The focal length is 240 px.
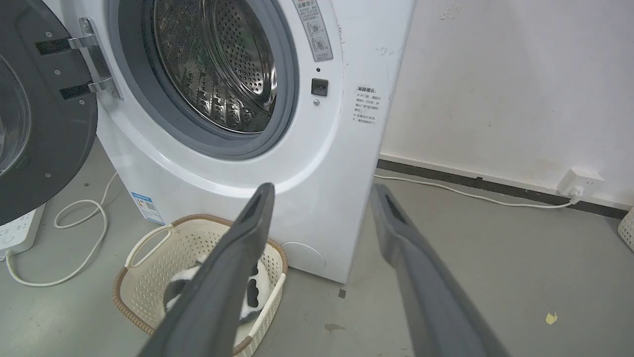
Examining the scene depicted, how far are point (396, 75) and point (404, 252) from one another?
25.1 centimetres

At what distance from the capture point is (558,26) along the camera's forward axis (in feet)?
1.918

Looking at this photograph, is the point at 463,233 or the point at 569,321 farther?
the point at 463,233

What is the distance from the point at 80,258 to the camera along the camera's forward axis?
635 mm

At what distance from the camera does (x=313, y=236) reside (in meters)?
0.497

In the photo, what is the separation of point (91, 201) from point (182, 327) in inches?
40.67

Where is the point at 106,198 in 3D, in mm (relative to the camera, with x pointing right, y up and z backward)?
(-719, -76, -810)

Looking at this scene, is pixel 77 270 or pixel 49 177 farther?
pixel 77 270

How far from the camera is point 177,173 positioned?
52.4 centimetres

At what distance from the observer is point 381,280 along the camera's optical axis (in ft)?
2.039

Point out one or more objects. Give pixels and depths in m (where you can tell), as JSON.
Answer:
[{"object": "white cable", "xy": [106, 224]}, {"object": "basket", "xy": [148, 261], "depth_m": 0.500}, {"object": "power strip", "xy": [20, 231]}, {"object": "wall socket", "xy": [579, 181], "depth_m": 0.746}]

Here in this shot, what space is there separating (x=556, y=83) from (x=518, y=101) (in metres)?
0.100

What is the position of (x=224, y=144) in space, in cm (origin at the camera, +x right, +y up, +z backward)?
(-18.2, 6.3, -48.1)

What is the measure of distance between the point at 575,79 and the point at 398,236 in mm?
931

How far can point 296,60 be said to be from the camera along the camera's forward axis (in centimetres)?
32.5

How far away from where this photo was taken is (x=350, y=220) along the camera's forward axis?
1.427ft

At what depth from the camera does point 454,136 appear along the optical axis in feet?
2.683

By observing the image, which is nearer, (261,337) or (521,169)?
(261,337)
